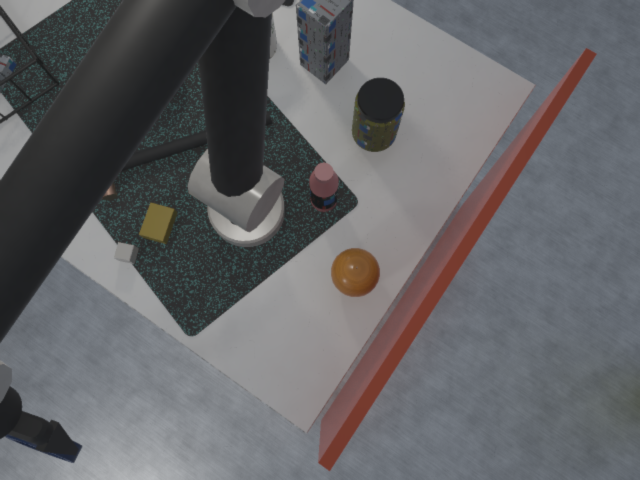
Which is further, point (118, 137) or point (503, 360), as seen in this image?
point (503, 360)

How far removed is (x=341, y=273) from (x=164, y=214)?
33.1 cm

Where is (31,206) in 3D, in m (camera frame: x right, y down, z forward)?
(-0.244, -0.028, 0.497)

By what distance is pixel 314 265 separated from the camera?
1035mm

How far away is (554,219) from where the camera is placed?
1.82 meters

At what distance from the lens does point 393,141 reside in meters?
1.07

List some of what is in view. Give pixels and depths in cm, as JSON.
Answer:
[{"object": "jar", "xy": [377, 114], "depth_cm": 95.5}, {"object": "box", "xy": [158, 223], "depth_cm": 102.5}]

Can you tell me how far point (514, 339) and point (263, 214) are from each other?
1096mm

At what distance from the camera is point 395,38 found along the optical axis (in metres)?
1.14

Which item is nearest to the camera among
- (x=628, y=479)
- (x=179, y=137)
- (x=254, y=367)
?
(x=254, y=367)

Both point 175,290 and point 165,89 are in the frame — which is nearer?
point 165,89

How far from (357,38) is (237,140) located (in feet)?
1.69

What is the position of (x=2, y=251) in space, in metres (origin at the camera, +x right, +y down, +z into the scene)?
(-0.271, 0.010, 0.501)

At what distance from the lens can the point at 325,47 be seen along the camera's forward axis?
992 millimetres

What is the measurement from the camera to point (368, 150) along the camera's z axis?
1075mm

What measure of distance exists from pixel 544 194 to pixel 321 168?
1158mm

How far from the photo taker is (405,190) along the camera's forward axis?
1.07m

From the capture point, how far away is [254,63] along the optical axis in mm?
617
